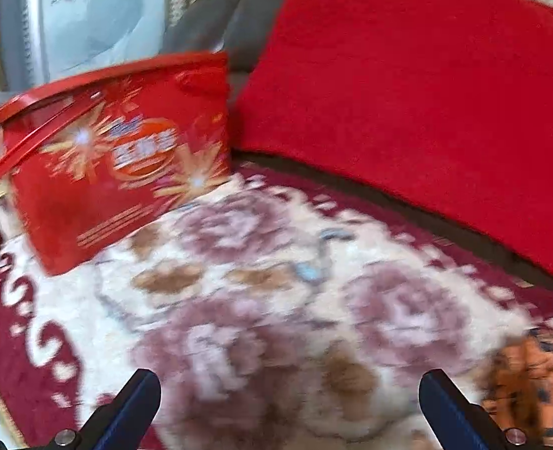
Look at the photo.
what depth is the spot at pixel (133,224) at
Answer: Seen from the camera, the spot at pixel (133,224) lies at a depth of 31.0 cm.
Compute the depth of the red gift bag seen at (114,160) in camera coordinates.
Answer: The red gift bag seen at (114,160) sits 26.9 cm from the camera.
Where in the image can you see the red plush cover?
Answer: (464,115)
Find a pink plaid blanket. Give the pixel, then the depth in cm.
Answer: This image doesn't seem to have a pink plaid blanket in it.
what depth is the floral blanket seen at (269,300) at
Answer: The estimated depth of the floral blanket seen at (269,300) from the camera is 23.9 cm.
